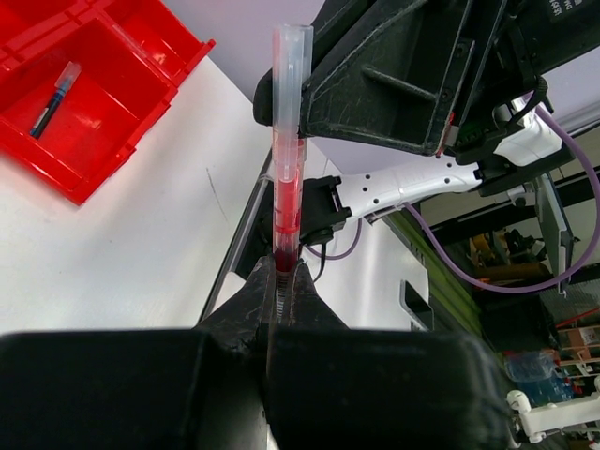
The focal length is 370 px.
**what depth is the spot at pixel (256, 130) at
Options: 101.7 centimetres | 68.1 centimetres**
68.1 centimetres

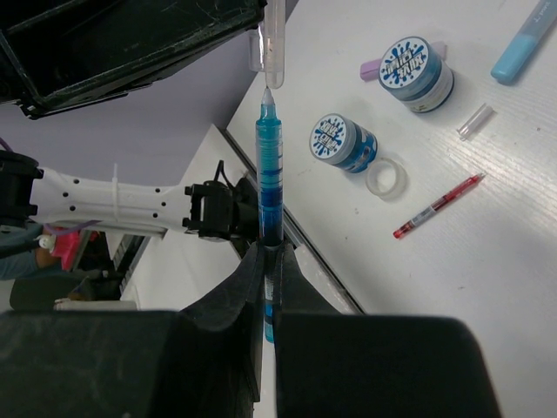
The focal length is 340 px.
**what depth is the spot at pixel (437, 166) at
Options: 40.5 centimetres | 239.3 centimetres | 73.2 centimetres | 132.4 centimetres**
40.5 centimetres

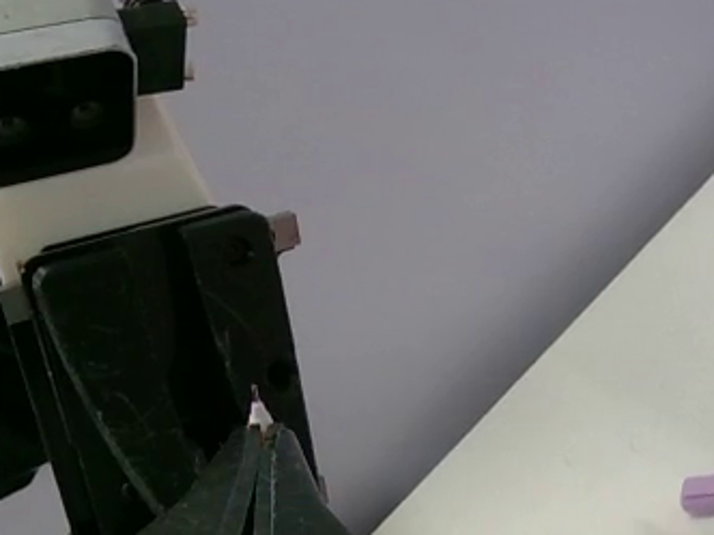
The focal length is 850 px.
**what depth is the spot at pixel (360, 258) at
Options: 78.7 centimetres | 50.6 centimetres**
78.7 centimetres

